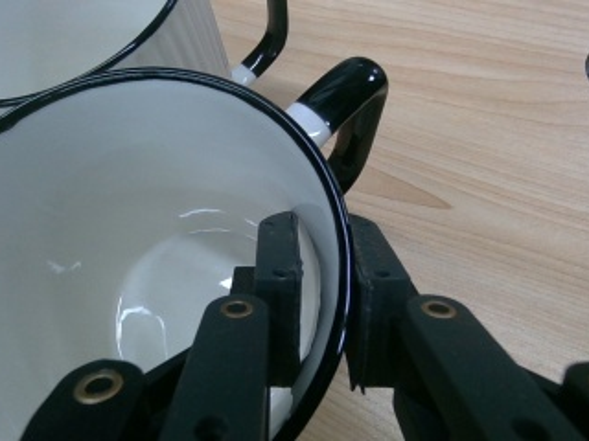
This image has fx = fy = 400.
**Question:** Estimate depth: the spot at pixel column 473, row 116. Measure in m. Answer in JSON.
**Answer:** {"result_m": 0.194}

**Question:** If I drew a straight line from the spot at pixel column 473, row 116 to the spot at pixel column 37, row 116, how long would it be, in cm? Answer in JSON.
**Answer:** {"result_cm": 18.2}

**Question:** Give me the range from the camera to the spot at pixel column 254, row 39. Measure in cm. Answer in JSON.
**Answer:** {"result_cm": 23.1}

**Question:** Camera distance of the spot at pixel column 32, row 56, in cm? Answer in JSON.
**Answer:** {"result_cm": 14.6}

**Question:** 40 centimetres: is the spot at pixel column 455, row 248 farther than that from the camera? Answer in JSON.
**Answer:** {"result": false}

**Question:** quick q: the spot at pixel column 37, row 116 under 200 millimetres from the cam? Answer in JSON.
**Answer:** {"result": true}

